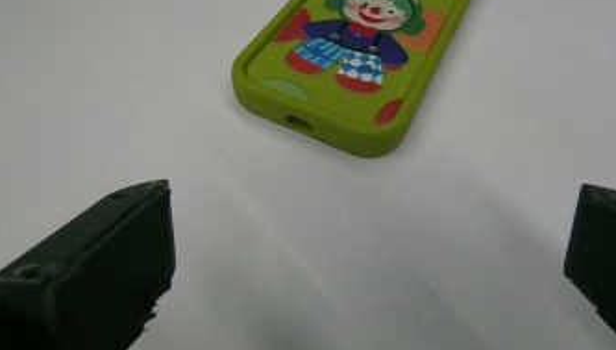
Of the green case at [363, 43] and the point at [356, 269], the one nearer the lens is the point at [356, 269].
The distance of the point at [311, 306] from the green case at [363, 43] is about 111 mm.
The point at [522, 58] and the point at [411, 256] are 115 mm apart.
